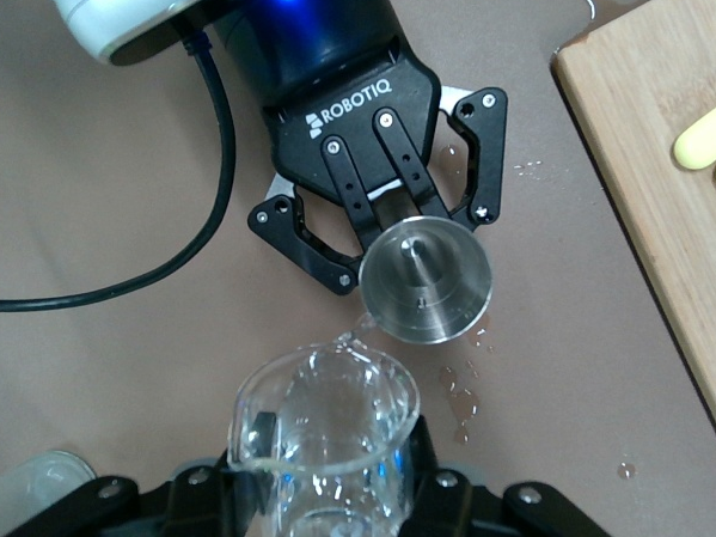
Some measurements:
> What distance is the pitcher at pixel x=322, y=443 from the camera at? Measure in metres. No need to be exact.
0.15 metres
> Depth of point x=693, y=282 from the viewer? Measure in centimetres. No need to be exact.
25 centimetres
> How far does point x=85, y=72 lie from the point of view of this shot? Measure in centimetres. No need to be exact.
32 centimetres
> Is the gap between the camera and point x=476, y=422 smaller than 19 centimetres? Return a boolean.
False
